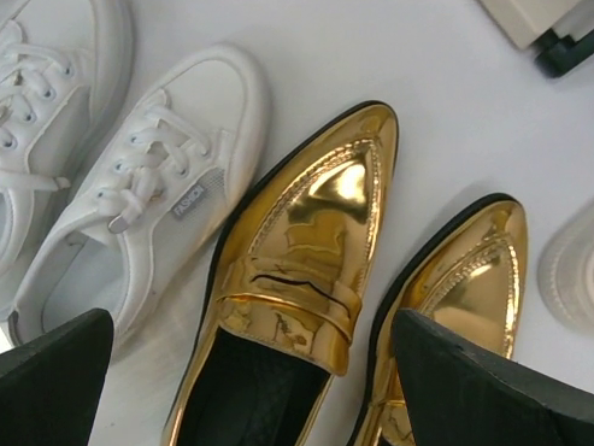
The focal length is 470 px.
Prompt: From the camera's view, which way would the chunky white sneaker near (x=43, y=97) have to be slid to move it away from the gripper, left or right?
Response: left

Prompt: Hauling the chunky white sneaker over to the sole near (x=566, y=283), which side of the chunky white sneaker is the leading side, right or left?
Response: right

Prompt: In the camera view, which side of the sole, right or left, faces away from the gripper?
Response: right

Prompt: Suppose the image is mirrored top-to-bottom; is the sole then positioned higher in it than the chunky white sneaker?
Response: yes

